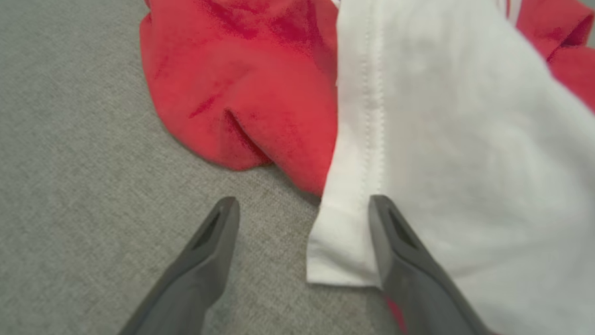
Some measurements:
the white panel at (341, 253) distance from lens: 0.10 metres.
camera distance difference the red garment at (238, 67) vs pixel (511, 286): 0.04 metres.
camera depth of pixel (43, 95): 0.17 metres.
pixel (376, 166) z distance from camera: 0.11 metres.
